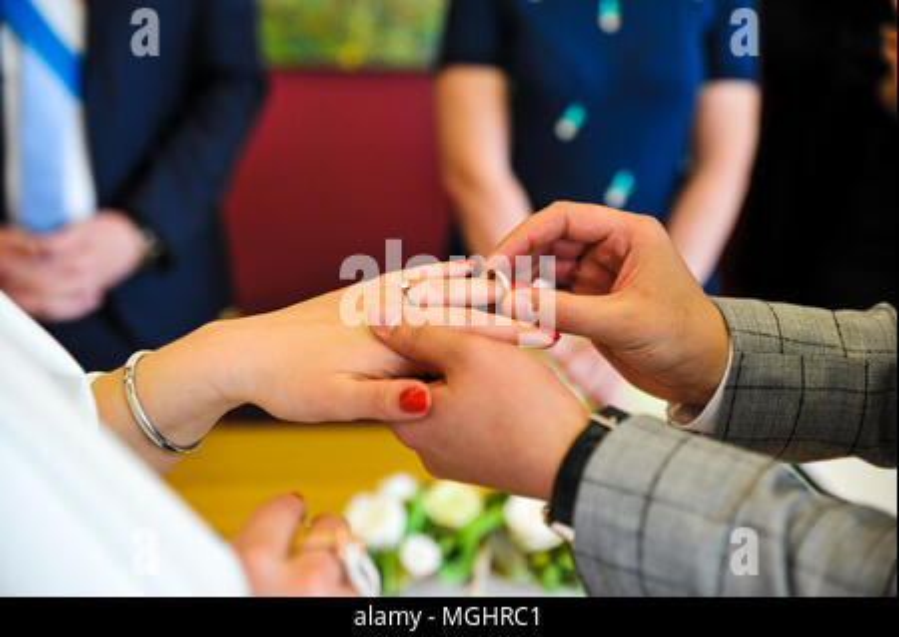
[request] In terms of distance to the camera, which is greater: the white shirt cuff seen at (700, 412) or the white flower bouquet seen at (458, 536)?
[reply] white flower bouquet
